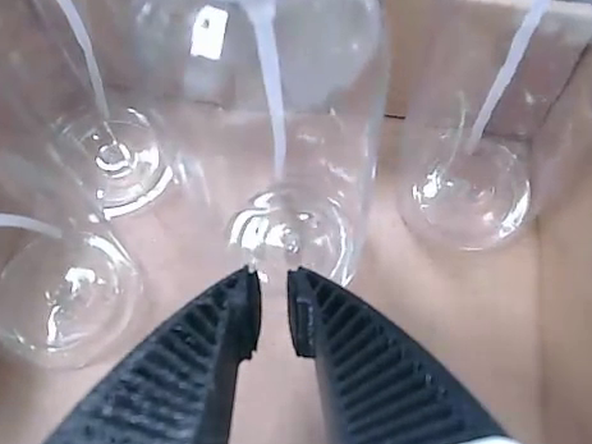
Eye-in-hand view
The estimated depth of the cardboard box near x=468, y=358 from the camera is 6.0 in.
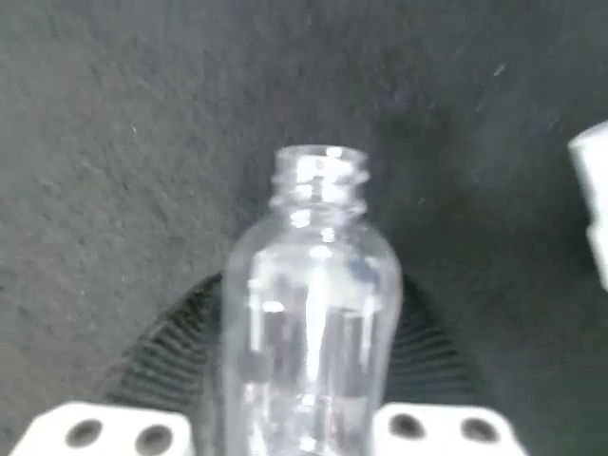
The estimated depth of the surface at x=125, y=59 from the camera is 5.1 in.
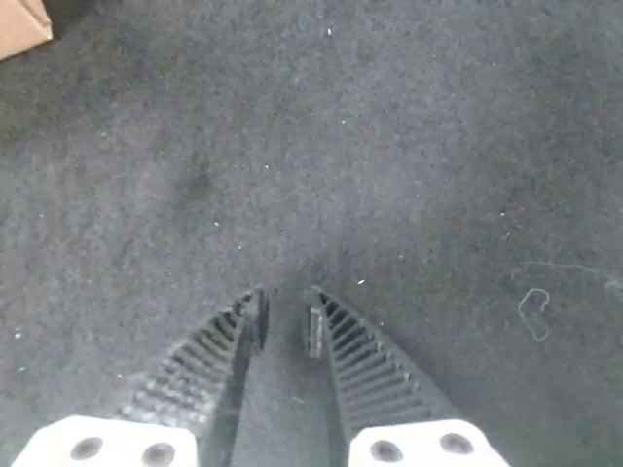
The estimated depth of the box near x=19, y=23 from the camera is 5.6 in.
